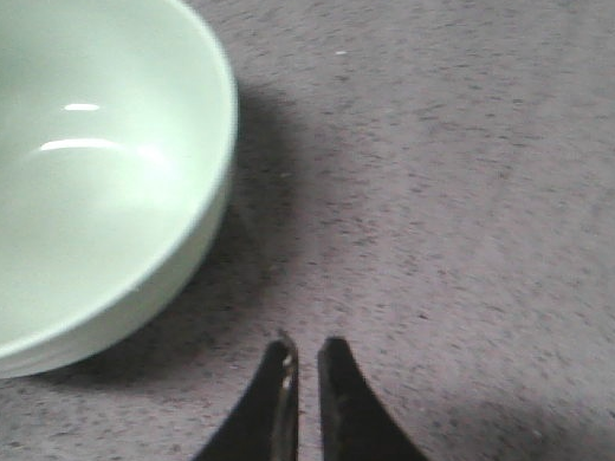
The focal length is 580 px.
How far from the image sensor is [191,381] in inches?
10.59

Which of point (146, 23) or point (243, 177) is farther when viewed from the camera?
point (243, 177)

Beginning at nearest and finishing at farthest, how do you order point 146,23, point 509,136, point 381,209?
point 146,23 → point 381,209 → point 509,136

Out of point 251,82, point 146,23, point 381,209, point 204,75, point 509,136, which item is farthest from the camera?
point 251,82

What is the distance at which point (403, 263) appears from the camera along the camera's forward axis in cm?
29.8

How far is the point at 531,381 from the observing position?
0.266 meters

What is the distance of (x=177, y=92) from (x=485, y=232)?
17.3 centimetres

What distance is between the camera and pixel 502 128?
1.118ft

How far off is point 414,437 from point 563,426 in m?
0.065

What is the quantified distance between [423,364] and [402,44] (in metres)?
0.213

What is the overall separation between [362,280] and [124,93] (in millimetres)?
162

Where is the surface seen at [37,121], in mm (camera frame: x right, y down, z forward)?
(-149, -60, 319)

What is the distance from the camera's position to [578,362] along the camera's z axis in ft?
0.885

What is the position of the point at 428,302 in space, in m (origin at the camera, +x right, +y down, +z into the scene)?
(0.060, 0.035, 0.287)

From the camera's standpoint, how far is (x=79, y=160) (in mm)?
318

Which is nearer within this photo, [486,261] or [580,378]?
[580,378]

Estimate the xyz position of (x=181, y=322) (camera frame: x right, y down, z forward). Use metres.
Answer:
(-0.062, 0.045, 0.283)

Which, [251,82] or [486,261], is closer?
[486,261]

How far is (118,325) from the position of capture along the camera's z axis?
0.215 m

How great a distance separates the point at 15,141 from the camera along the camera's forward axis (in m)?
0.316

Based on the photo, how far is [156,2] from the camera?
26.6 centimetres

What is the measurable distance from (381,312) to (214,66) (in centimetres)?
13.9

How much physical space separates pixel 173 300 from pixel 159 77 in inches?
4.48
